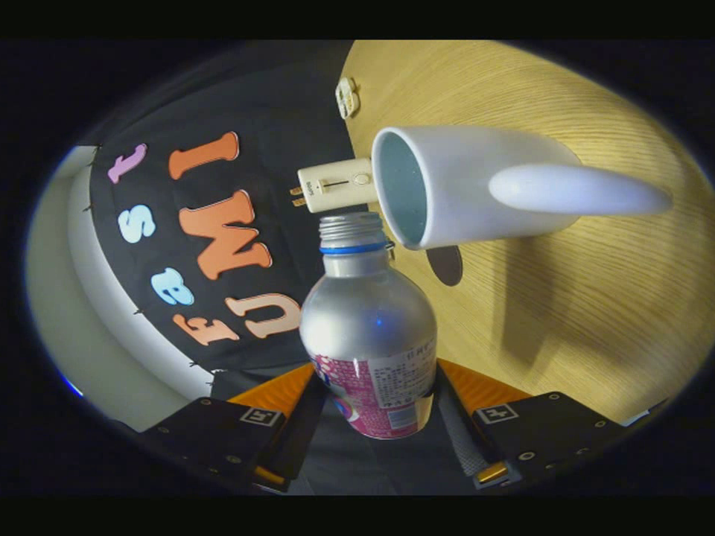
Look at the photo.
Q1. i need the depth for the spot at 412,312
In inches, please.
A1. 3.9 inches

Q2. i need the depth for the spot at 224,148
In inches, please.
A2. 25.2 inches

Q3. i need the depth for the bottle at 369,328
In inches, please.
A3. 3.6 inches

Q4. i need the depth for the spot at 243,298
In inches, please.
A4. 40.1 inches

